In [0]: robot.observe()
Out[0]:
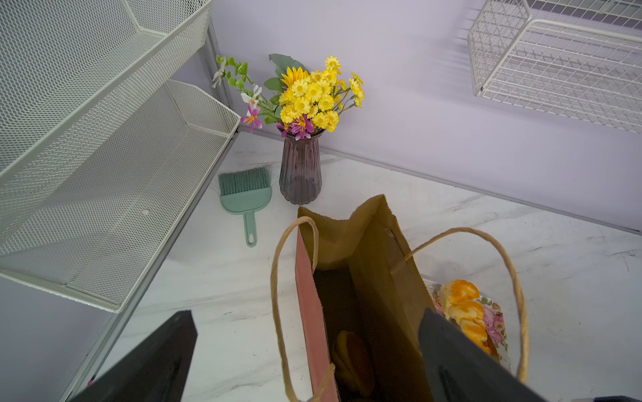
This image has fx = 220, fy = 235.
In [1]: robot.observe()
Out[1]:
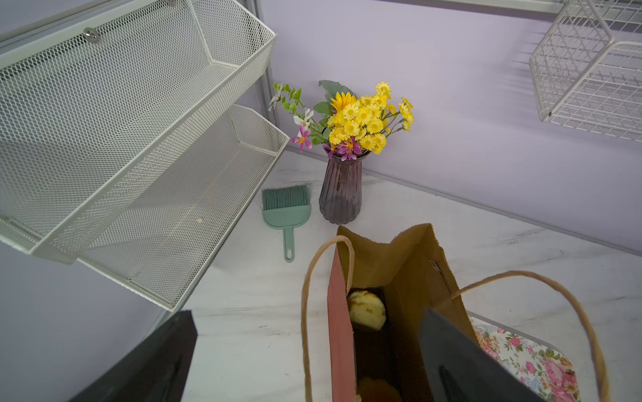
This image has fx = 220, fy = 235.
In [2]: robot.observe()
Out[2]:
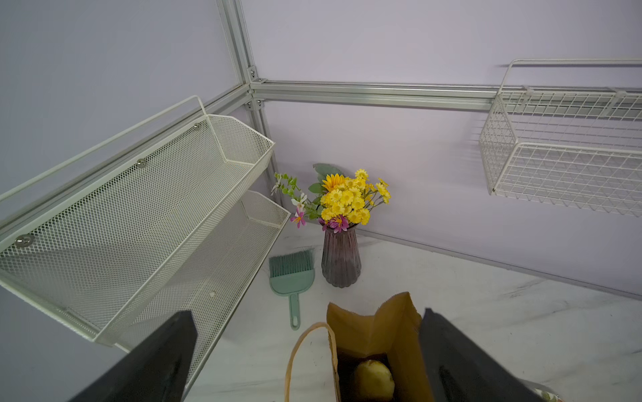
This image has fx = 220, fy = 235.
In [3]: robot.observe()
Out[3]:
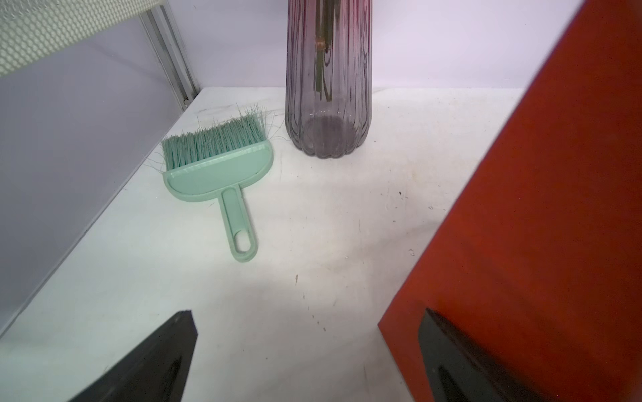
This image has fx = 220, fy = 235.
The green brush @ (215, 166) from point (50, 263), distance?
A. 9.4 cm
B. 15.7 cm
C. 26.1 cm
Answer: B.
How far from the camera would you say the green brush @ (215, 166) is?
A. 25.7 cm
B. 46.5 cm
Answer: A.
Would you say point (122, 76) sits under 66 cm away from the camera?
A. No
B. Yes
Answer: B.
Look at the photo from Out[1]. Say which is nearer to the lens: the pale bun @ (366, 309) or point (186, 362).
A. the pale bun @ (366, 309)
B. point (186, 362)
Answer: B.
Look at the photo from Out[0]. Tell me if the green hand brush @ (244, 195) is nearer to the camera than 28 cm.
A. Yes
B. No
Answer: B.
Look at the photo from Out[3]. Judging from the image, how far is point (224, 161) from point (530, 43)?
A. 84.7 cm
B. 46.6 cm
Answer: B.
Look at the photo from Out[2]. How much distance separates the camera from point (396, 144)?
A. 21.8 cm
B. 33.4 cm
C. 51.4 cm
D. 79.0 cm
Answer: C.
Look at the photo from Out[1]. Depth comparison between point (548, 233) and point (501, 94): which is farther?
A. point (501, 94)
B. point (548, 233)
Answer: B.
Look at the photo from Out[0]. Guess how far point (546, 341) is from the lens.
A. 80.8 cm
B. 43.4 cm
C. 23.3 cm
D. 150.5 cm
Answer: B.
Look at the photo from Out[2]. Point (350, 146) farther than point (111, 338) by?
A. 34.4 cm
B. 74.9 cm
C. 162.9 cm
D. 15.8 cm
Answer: A.
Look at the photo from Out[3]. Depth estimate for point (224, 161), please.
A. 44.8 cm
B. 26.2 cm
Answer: B.
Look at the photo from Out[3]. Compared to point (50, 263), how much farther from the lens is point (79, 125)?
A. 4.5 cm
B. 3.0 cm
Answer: B.
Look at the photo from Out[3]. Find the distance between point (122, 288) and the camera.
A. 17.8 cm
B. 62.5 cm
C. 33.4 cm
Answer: A.
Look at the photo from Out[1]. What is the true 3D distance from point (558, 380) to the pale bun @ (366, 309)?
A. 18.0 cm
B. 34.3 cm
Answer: B.
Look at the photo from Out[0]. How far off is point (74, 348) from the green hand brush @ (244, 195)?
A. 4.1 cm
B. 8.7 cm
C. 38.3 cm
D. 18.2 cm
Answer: C.
